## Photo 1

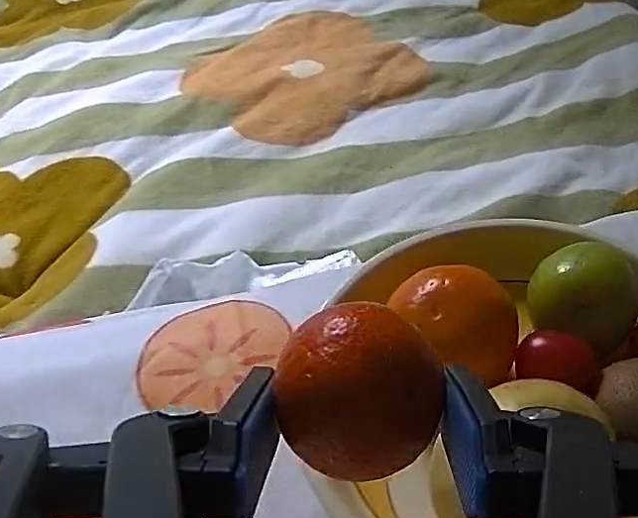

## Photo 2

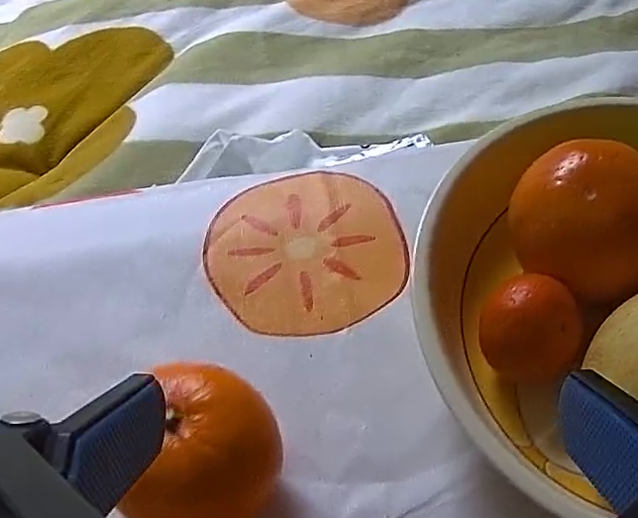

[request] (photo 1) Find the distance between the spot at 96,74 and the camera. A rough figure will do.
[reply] 91 centimetres
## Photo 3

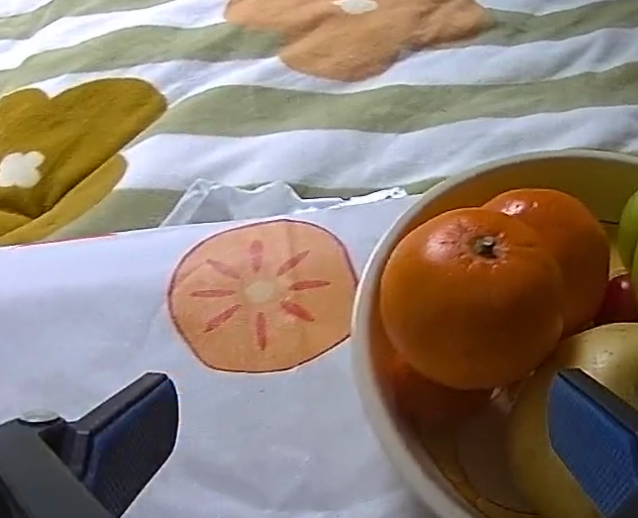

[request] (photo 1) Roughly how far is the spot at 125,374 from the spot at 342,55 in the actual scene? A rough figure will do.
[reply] 63 centimetres
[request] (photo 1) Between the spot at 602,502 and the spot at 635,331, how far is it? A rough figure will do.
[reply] 26 centimetres
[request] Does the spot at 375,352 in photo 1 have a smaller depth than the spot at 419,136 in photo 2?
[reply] Yes
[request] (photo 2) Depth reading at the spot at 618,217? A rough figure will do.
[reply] 24 centimetres
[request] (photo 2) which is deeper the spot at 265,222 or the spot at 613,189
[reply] The spot at 265,222
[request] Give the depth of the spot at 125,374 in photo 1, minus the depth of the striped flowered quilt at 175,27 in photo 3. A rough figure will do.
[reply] -44 centimetres
